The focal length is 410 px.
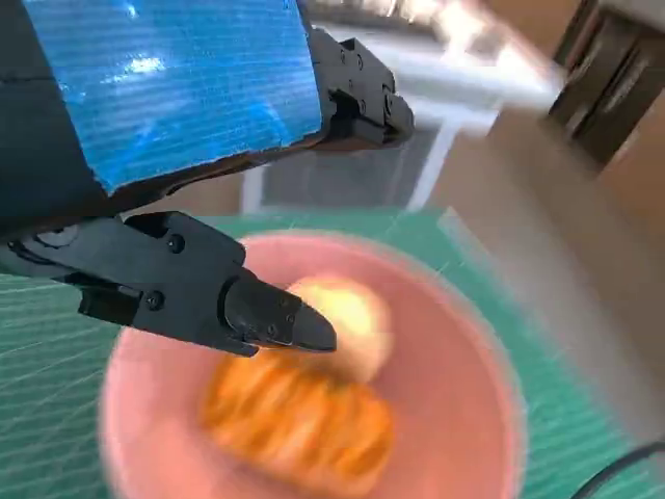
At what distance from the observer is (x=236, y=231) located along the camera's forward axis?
394mm

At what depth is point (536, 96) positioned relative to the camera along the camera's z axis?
823 millimetres

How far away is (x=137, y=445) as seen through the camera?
0.167 metres

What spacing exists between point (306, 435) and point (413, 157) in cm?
104.8

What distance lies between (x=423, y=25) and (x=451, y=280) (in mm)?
822

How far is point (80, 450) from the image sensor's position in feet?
0.777

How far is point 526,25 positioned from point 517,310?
248.3cm

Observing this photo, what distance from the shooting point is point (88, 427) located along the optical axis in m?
0.247

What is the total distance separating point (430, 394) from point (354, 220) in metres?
0.238

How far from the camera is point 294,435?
0.654ft

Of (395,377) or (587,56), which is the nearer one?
(395,377)

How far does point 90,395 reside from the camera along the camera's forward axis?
26.1 centimetres

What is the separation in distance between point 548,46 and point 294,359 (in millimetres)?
2751

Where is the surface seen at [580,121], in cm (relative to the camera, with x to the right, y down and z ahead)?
(132.6, -69.7, 214.7)

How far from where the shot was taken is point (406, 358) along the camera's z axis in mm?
252

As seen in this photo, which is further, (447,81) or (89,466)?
(447,81)

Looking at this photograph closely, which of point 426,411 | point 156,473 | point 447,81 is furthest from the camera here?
point 447,81

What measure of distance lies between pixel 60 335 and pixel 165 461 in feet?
0.543

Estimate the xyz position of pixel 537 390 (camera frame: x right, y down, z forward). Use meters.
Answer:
(0.165, 0.110, 0.323)

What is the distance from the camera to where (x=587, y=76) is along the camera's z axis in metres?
2.126

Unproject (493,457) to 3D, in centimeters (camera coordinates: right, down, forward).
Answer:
(7.6, 9.6, 18.9)

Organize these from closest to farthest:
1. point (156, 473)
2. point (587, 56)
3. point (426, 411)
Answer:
point (156, 473)
point (426, 411)
point (587, 56)
